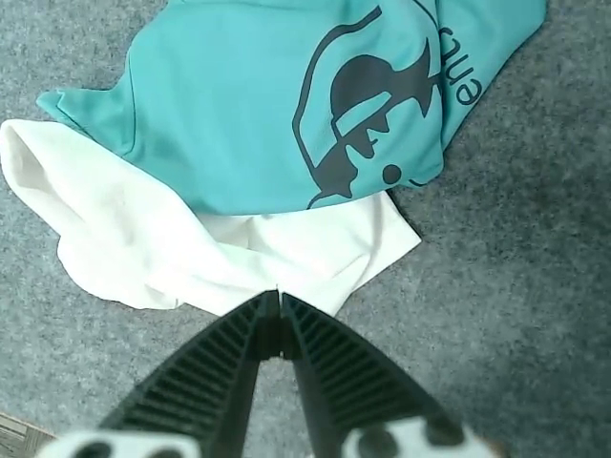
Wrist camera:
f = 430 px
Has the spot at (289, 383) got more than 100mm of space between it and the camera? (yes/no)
yes
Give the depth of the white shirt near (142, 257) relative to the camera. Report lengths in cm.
about 21cm
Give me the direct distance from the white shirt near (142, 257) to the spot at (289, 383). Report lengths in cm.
about 11cm
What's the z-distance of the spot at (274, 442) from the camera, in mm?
about 259mm
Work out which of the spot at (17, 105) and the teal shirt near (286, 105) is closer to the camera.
the teal shirt near (286, 105)
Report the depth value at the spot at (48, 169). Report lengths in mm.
about 184mm
